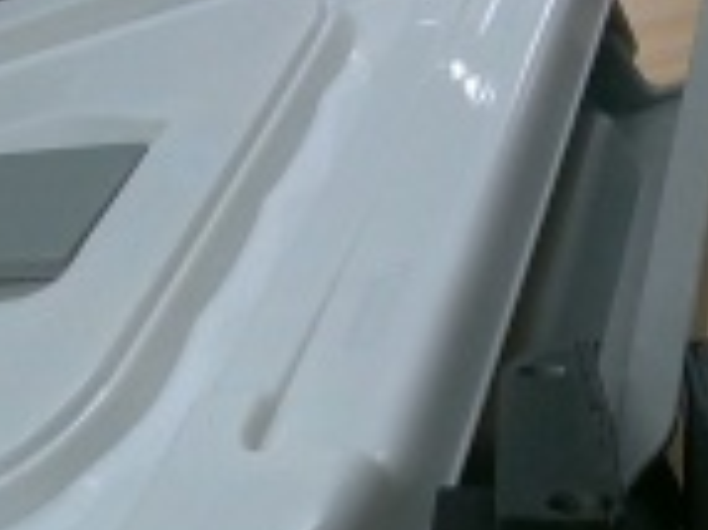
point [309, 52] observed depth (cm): 20.1
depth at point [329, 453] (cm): 9.9
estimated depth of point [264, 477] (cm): 10.2
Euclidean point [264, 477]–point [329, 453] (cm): 0.7
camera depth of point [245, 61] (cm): 21.4
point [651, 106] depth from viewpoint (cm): 17.8
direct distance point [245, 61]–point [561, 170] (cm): 7.7
